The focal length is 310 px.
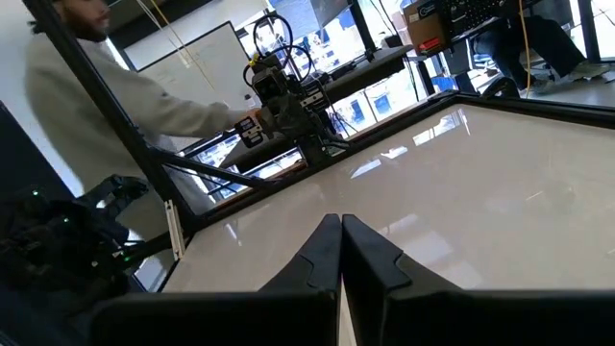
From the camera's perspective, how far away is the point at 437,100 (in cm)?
80.3

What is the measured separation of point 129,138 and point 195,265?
0.31m

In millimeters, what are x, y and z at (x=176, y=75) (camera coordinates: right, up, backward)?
(-1248, 922, -2896)

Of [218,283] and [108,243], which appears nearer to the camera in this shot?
[218,283]

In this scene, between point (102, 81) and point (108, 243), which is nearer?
point (102, 81)

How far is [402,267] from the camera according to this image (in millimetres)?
67

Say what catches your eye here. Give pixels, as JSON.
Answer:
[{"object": "person", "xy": [146, 104]}]

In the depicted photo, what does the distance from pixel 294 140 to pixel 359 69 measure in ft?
1.36

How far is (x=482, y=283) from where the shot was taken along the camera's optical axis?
0.29 m

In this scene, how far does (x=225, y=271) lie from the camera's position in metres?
0.53

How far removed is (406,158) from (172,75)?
9.418 ft

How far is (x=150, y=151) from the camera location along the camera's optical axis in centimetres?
70.3

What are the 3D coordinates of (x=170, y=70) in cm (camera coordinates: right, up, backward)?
(-129.3, 96.0, -287.6)

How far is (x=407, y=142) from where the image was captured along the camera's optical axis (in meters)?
0.64

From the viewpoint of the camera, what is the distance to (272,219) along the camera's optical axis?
0.63 m

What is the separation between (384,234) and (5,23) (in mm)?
3063

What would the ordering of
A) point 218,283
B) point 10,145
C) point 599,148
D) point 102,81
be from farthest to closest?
point 10,145
point 102,81
point 218,283
point 599,148

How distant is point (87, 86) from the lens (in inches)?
24.48
